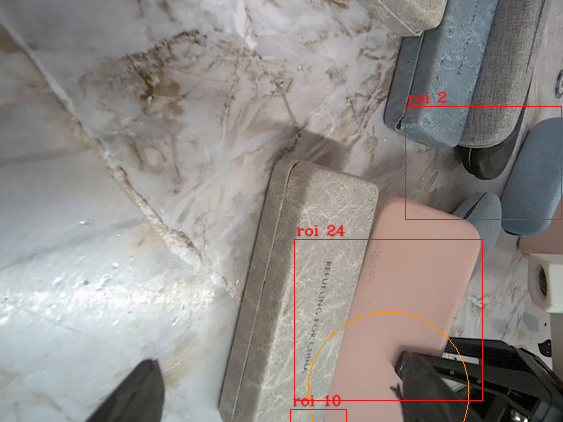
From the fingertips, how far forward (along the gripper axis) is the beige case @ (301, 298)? approximately 8.0 cm
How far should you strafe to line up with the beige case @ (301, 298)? 1.1 cm to the right
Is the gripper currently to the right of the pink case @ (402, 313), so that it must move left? no
